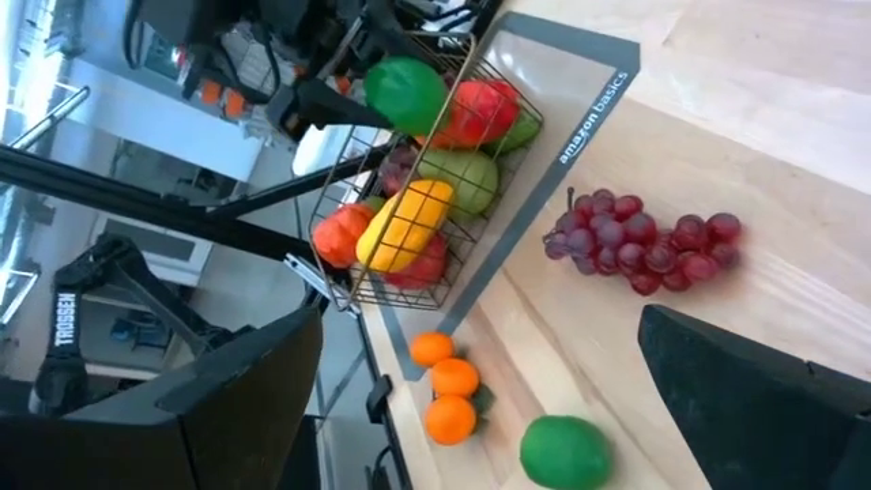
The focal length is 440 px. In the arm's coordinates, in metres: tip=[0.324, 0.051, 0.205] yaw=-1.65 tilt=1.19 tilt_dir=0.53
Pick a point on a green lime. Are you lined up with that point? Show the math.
Green lime: pixel (406, 89)
Spot straight below the gripper: (811, 406)
Gap right in the picture ≈ -0.156 m
Gap up in the picture ≈ 0.270 m
Picture right, in the arm's axes = (cos(yaw), sin(yaw)) = (cos(-1.65), sin(-1.65)) = (-0.079, -0.997)
Picture up, in the arm's axes = (-sin(yaw), cos(yaw)) = (0.997, -0.079)
Move = gap right * picture right + gap up * picture up = -0.156 * (-0.079, -0.997) + 0.270 * (0.997, -0.079) = (0.282, 0.134) m
New position = tip + move = (0.324, 0.051) + (0.282, 0.134) = (0.606, 0.185) m
Length of the move = sqrt(0.282^2 + 0.134^2) = 0.312 m
Lined up (within 0.02 m)? 0.312 >= 0.02, so no
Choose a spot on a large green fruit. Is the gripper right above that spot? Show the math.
Large green fruit: pixel (467, 169)
Spot straight below the gripper: (811, 406)
Gap right in the picture ≈ -0.184 m
Gap up in the picture ≈ 0.241 m
Picture right, in the arm's axes = (cos(yaw), sin(yaw)) = (cos(-1.65), sin(-1.65)) = (-0.079, -0.997)
Picture up, in the arm's axes = (-sin(yaw), cos(yaw)) = (0.997, -0.079)
Move = gap right * picture right + gap up * picture up = -0.184 * (-0.079, -0.997) + 0.241 * (0.997, -0.079) = (0.255, 0.164) m
New position = tip + move = (0.324, 0.051) + (0.255, 0.164) = (0.579, 0.215) m
Length of the move = sqrt(0.255^2 + 0.164^2) = 0.303 m
Lined up (within 0.02 m)? 0.303 >= 0.02, so no
